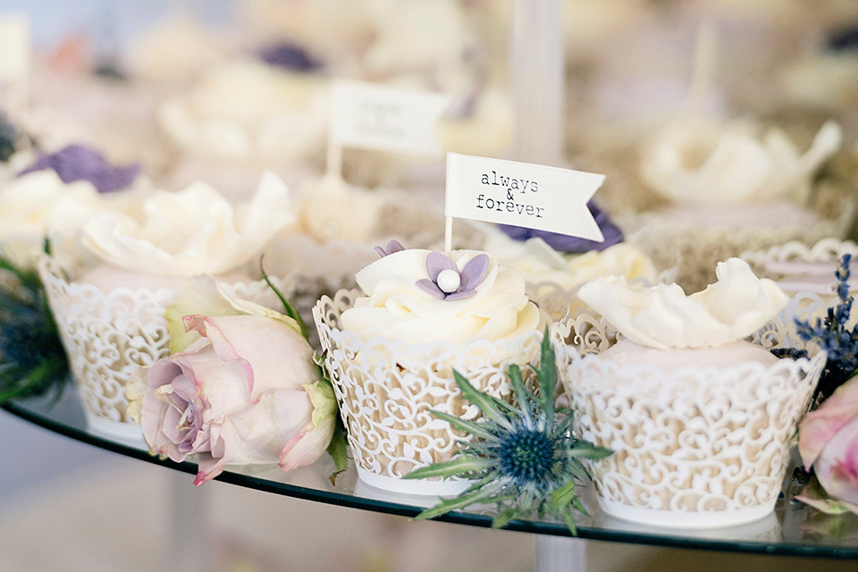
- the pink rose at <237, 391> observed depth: 40.8 cm
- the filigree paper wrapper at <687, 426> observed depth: 37.4 cm
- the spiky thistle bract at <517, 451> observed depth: 38.8 cm
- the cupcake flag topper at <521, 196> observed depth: 41.0 cm
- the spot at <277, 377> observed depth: 41.1 cm
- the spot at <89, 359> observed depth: 46.4 cm
